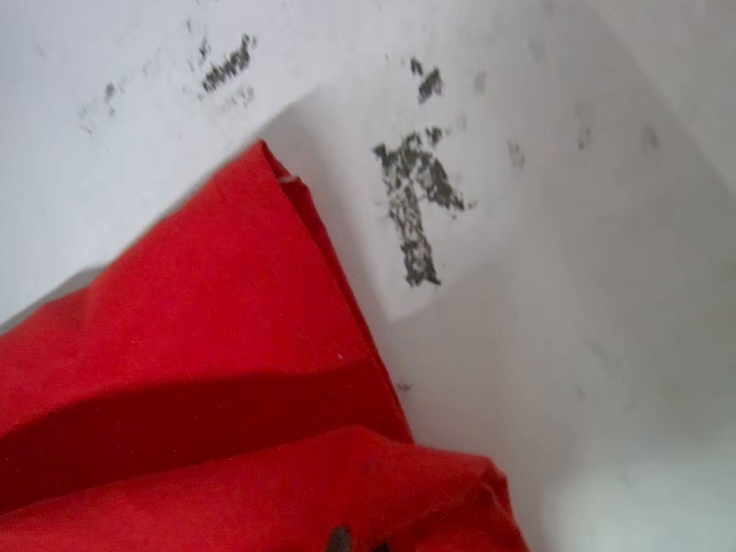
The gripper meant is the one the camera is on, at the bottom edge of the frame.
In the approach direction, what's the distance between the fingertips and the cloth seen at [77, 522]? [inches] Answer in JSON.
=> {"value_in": 1.5}
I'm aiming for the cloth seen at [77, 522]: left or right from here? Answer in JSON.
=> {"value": "left"}
